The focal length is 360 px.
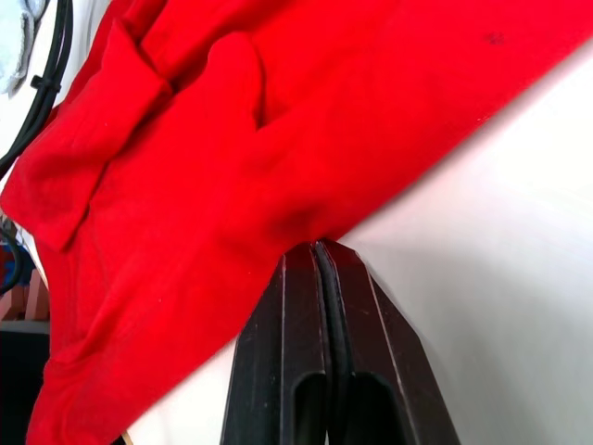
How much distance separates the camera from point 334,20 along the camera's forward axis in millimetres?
96

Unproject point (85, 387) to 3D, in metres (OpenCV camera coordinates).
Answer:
(-0.079, 0.063, 0.134)

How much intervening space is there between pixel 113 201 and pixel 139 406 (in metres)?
0.086

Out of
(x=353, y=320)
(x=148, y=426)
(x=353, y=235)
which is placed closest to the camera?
(x=353, y=320)

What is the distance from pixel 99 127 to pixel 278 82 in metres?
0.090

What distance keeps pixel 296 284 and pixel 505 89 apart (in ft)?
0.181

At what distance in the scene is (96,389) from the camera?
0.129 m

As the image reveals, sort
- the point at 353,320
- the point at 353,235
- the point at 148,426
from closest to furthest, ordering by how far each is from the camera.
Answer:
the point at 353,320
the point at 353,235
the point at 148,426

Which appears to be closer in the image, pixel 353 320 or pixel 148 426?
pixel 353 320

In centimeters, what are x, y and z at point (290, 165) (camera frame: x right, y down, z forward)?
(-0.2, -1.4, 9.2)

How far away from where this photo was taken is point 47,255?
0.641 ft

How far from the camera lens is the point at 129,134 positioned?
15.3cm

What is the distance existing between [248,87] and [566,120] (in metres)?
0.083

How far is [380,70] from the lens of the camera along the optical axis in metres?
0.079

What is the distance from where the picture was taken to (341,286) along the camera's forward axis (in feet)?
0.224

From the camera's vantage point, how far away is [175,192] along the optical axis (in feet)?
0.440

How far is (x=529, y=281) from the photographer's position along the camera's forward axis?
7.0cm

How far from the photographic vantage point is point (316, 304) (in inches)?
2.55

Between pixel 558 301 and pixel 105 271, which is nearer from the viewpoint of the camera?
pixel 558 301

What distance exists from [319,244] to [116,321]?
96mm

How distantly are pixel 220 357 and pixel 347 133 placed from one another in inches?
3.06

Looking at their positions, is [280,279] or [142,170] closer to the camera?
[280,279]

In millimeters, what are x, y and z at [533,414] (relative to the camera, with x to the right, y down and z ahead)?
(43, 36, 66)
